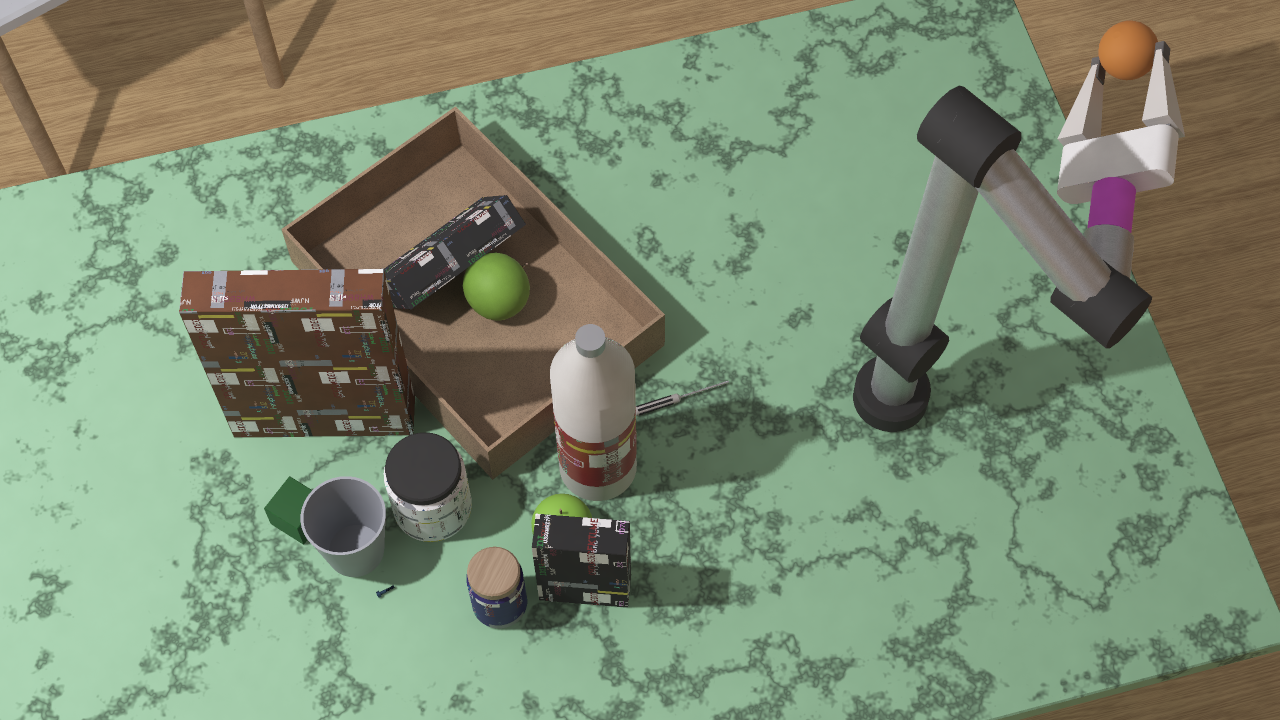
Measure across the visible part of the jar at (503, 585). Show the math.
Physical size ≈ 5.8 cm
Edge pixels: (469, 592), (523, 582)
Size in the image = √((523 − 469)² + (592 − 582)²) = 55 px
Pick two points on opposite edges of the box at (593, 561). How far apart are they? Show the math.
Physical size ≈ 10.2 cm
Edge pixels: (533, 556), (630, 564)
Size in the image = √((630 − 533)² + (564 − 556)²) = 97 px
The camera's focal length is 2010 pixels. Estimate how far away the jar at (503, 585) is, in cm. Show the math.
Depth = focal length × physical size ÷ size in the image = 2010 × 5.8 ÷ 55 = 212.0 cm
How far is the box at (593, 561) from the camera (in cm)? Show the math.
Depth = focal length × physical size ÷ size in the image = 2010 × 10.2 ÷ 97 = 211.4 cm
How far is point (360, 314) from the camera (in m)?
2.041
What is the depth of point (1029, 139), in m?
2.479
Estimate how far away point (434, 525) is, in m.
2.193
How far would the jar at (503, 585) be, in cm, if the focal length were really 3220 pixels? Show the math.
Depth = focal length × physical size ÷ size in the image = 3220 × 5.8 ÷ 55 = 339.6 cm
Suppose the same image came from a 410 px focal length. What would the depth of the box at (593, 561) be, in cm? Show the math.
Depth = focal length × physical size ÷ size in the image = 410 × 10.2 ÷ 97 = 43.1 cm
